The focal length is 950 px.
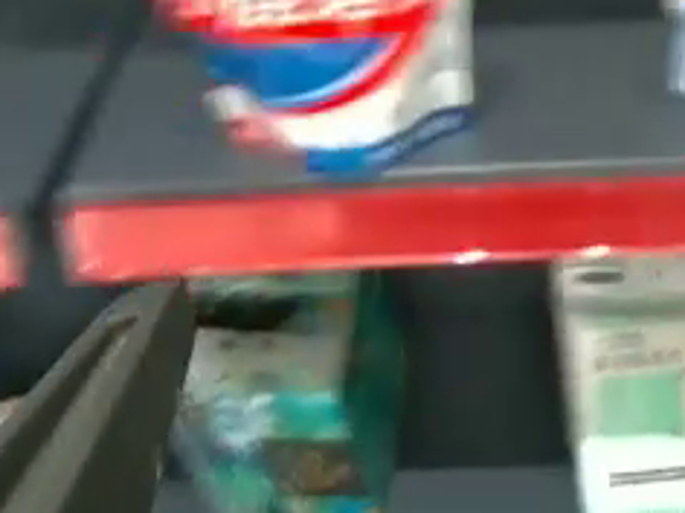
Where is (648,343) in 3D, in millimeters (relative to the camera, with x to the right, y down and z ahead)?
(241, 68, 725)

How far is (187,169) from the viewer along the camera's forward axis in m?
0.51

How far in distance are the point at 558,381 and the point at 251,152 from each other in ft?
1.41

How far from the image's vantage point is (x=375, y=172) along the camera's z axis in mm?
484

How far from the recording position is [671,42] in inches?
20.93

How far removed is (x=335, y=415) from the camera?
652mm

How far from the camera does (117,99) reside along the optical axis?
563 mm

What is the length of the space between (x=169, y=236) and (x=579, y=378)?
367 millimetres

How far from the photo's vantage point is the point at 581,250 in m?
0.47

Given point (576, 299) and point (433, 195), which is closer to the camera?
point (433, 195)

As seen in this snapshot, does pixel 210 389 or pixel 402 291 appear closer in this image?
pixel 210 389

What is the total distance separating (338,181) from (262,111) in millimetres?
48

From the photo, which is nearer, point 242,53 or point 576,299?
point 242,53

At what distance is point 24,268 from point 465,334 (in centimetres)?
46.5

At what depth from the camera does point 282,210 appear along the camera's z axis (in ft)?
1.60

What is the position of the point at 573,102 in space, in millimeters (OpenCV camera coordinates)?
(123, -81, 505)

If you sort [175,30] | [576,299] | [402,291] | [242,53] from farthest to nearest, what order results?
[402,291] → [576,299] → [175,30] → [242,53]

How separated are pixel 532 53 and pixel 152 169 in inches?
8.50

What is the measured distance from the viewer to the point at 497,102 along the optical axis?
51.5cm

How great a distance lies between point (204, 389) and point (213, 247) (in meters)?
0.19

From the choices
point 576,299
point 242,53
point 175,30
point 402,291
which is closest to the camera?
point 242,53

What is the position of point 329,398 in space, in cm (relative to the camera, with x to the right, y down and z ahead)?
(-0.8, 9.7, 64.4)

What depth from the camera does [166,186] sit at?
49.8 centimetres
